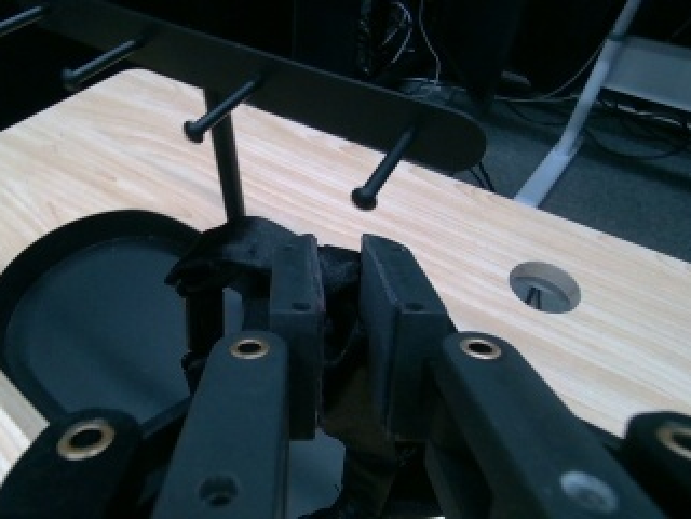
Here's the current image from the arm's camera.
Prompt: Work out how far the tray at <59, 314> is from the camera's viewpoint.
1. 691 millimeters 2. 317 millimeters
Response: 2

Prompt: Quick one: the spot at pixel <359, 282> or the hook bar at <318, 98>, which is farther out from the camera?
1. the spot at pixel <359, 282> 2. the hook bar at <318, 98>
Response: 2

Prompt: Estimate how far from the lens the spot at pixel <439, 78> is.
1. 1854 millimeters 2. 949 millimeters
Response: 1

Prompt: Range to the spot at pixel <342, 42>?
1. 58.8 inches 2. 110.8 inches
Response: 1

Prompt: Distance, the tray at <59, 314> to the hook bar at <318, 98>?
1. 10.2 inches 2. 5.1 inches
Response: 1

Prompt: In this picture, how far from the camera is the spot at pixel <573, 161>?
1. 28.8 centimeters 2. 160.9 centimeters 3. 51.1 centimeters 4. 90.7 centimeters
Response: 2

